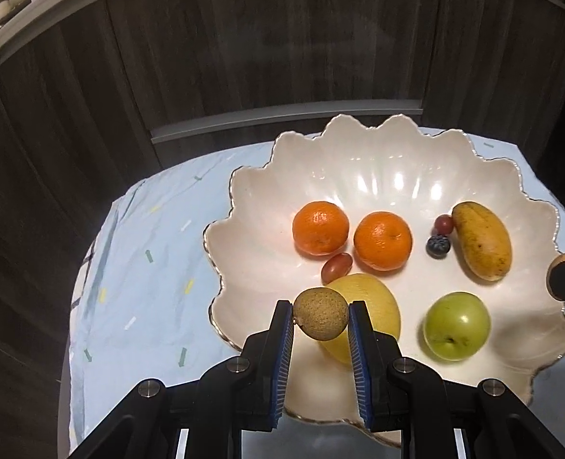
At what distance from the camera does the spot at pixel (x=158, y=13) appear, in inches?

15 inches.

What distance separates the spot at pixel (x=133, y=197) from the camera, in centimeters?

33 centimeters.

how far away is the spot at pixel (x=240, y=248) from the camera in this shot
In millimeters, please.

213 millimeters.

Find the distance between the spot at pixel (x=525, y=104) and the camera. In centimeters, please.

49 centimeters.

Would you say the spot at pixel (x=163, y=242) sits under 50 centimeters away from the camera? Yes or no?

Yes.

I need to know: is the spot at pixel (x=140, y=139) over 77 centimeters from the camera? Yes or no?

No.

